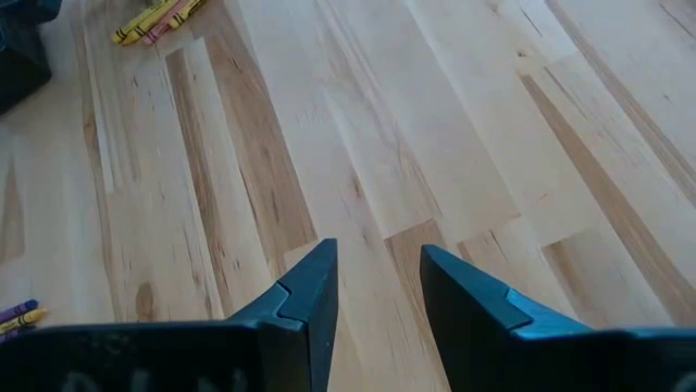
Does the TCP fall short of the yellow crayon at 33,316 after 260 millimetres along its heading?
Nope

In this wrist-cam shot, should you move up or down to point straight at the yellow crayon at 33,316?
down

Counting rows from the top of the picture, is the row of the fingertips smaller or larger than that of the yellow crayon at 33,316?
Smaller

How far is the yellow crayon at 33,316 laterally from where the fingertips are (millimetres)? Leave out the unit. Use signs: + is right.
-285

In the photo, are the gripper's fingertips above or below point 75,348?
Above

